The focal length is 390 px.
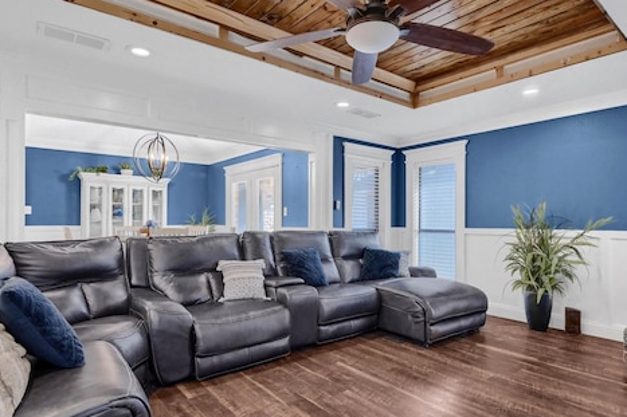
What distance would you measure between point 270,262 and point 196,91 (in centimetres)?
186

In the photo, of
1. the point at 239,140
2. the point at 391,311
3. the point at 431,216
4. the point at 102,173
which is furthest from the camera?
the point at 102,173

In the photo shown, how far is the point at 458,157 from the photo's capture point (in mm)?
5443

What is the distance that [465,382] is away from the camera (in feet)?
9.02

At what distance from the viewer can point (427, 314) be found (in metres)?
3.51

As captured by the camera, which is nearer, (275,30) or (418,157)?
(275,30)

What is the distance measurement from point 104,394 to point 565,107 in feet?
16.2

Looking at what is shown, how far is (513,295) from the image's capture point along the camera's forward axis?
4.74m

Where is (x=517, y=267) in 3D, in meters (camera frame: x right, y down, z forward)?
(2.30, 0.67, 4.38)

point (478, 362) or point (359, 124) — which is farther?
point (359, 124)

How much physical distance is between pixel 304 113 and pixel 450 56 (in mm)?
1776

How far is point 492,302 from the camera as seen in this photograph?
494 cm

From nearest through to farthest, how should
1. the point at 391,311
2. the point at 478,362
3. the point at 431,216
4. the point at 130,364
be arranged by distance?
the point at 130,364, the point at 478,362, the point at 391,311, the point at 431,216

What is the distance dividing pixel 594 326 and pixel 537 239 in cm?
106

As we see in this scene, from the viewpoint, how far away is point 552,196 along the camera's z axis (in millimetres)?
4506

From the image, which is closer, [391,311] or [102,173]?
[391,311]

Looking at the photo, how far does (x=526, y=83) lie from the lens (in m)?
3.80

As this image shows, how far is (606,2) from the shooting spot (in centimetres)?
241

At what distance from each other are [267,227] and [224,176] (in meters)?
1.84

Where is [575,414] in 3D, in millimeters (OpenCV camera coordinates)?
(1563, 1237, 2269)

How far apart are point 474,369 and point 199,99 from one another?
3654mm

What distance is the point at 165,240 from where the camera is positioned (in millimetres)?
3438

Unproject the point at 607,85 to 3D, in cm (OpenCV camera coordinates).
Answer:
(280, -117, 379)
